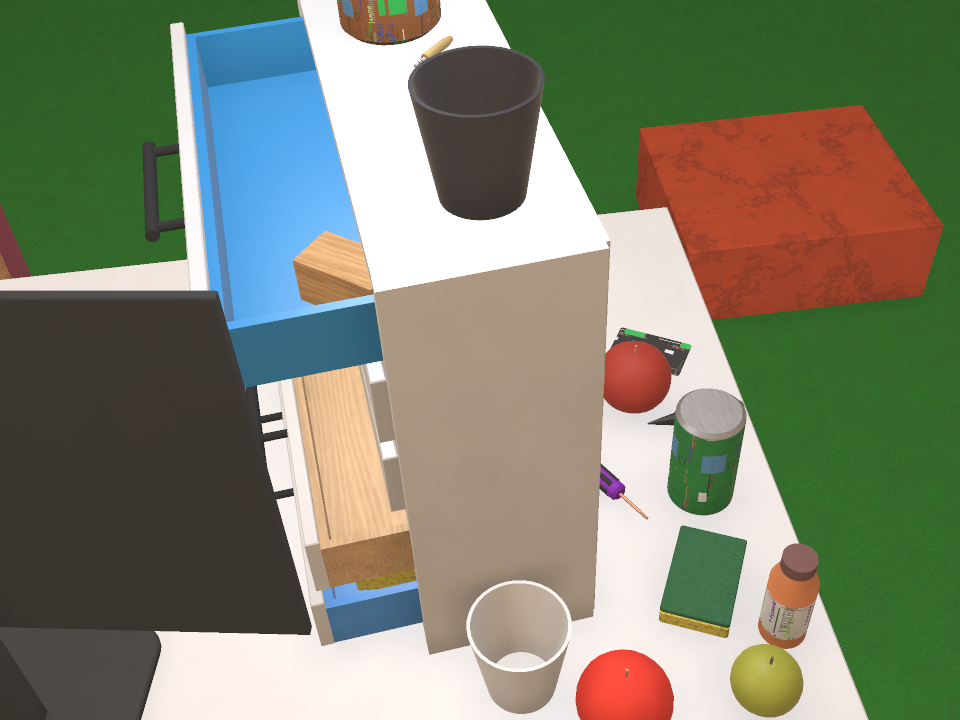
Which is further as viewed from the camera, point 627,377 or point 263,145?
point 627,377

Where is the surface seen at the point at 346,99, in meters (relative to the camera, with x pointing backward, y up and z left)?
(-0.878, 0.205, 0.105)

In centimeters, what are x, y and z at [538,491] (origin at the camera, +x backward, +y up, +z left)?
(-88.9, -10.5, -4.7)

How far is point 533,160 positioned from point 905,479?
159.6 cm

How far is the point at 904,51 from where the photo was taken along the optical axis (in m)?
3.273

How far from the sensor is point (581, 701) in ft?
3.017

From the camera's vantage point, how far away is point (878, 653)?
188.6 cm

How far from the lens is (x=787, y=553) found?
94.6 centimetres

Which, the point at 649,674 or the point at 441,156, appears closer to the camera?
the point at 441,156

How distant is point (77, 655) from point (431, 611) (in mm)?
336

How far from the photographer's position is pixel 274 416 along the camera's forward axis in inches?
45.91

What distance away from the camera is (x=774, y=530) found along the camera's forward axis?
1.097m

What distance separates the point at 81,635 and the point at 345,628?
0.253m

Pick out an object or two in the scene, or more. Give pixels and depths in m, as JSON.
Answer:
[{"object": "cup", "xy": [482, 145], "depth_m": 0.705}, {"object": "bottle", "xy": [790, 597], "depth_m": 0.951}]

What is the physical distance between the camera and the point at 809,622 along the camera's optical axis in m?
0.994

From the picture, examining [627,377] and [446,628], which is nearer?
[446,628]

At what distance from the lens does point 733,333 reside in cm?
245.8

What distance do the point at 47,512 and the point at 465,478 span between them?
0.990 feet
